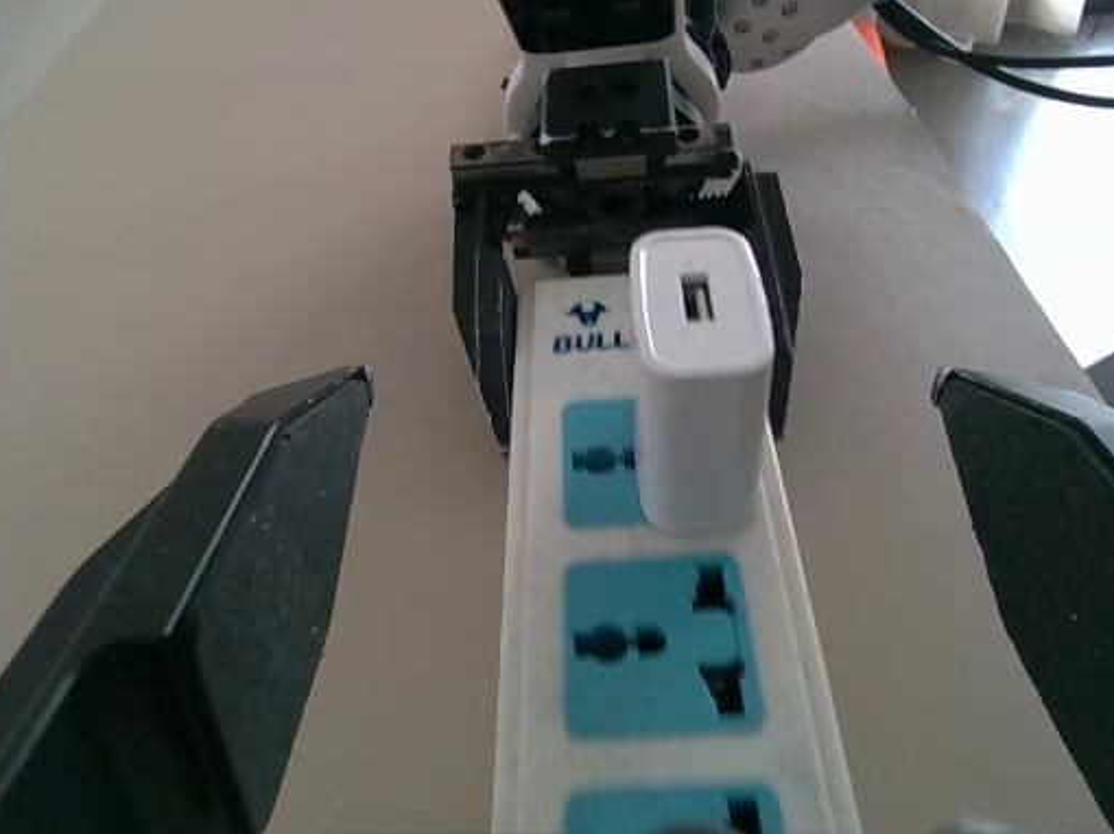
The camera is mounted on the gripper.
Question: the depth at the white charger at pixel (700,376) in mm? A rough figure will do. Use a full sentence.
Answer: In this image, the depth of the white charger at pixel (700,376) is roughly 133mm.

Question: Give your best guess for how wide the white charger at pixel (700,376) is. Answer in mm. A rough figure will do. Use a full sentence.
Answer: Side to side, the width of the white charger at pixel (700,376) is about 20mm.

Question: Work out how long the white charger at pixel (700,376) is. Answer in mm. A rough figure will do. Use a full sentence.
Answer: From one end to the other, the white charger at pixel (700,376) is roughly 54mm.

